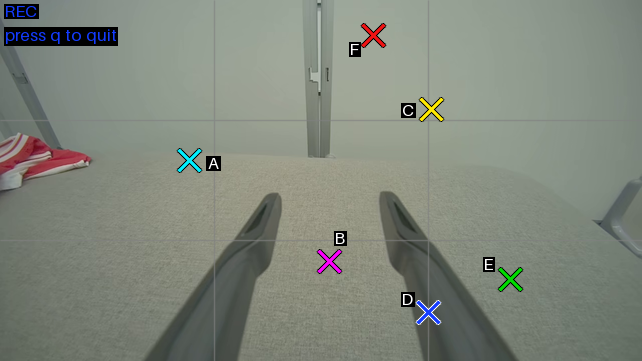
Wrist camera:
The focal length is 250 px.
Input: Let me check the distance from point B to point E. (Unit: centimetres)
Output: 17.9 centimeters.
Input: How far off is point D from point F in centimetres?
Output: 65.3 centimeters.
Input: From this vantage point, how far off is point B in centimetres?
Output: 25.1 centimeters.
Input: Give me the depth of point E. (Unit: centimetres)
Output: 23.7 centimeters.
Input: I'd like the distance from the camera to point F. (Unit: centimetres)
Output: 58.6 centimeters.
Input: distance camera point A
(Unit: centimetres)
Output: 45.4 centimeters.
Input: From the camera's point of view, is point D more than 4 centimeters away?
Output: Yep.
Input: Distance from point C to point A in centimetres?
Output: 60.1 centimeters.
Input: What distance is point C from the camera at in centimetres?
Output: 66.4 centimeters.
